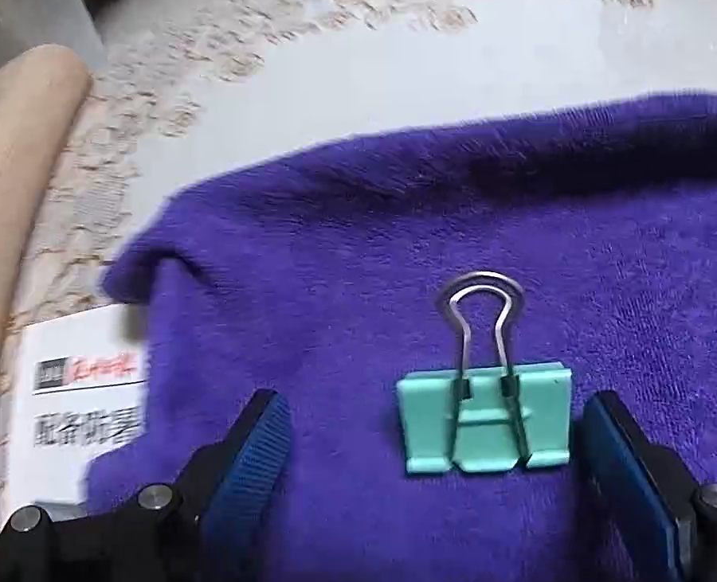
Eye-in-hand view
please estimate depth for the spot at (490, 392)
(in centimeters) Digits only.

11.2

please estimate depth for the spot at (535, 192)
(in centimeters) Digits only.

14.6

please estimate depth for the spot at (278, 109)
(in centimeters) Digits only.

21.9

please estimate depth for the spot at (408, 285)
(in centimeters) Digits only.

14.9

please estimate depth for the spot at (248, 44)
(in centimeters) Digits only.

25.8

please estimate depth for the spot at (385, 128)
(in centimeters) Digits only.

19.6

